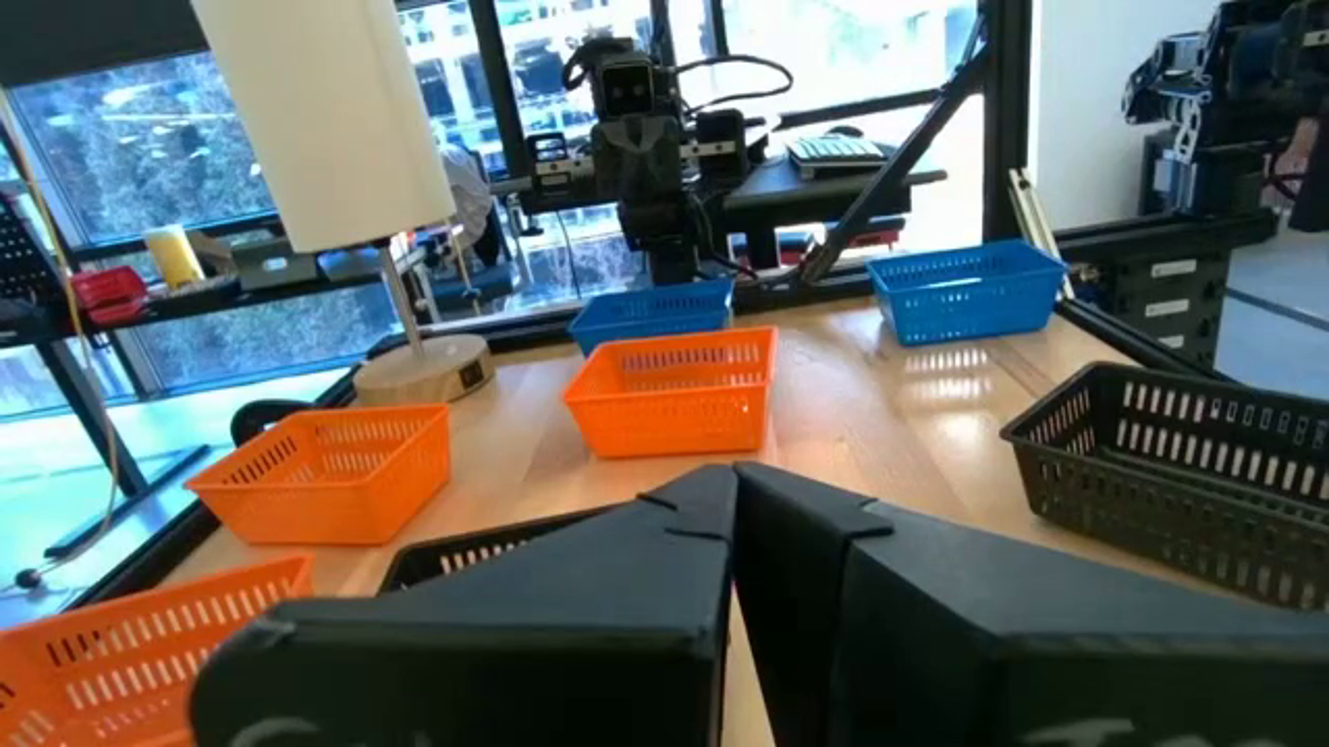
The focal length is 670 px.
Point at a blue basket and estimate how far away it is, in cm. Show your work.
Location: (962, 293)
Edge pixels: (881, 302), (1062, 281)
Size in the image = √((1062 − 881)² + (302 − 281)²) = 182 px
Actual size ≈ 15.6 cm
Distance from the camera = focal length × actual size / size in the image = 670 × 15.6 / 182 = 57.4 cm
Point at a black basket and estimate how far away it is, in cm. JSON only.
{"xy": [426, 561], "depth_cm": 35.5}
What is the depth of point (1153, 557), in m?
0.336
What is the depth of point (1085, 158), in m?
2.102
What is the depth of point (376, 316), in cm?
293.8
